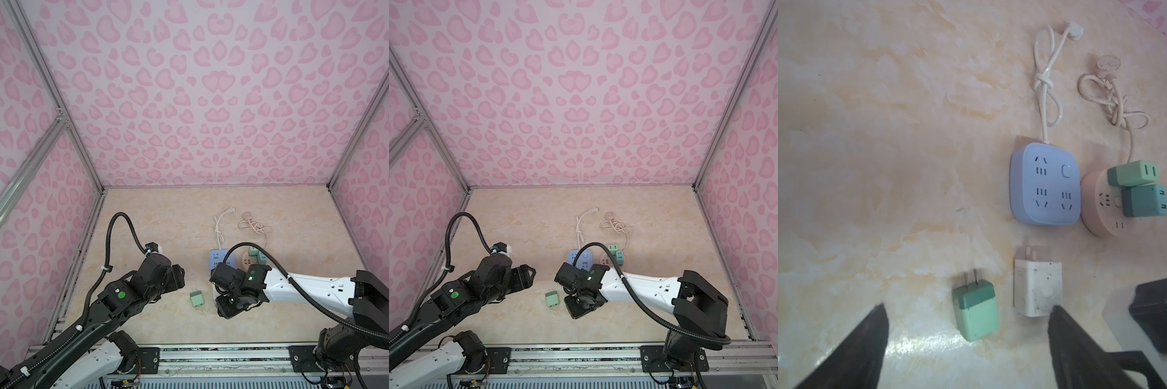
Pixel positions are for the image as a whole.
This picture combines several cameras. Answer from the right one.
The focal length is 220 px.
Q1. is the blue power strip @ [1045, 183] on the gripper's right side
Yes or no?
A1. Yes.

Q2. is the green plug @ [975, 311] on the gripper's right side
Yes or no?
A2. Yes.

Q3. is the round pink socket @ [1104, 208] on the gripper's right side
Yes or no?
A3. Yes.

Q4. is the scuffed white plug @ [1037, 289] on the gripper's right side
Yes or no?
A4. Yes.

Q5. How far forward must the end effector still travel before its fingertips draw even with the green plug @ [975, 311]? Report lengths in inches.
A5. 3.4 in.

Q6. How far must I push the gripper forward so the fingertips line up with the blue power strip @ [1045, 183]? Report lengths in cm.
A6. 19.0 cm.

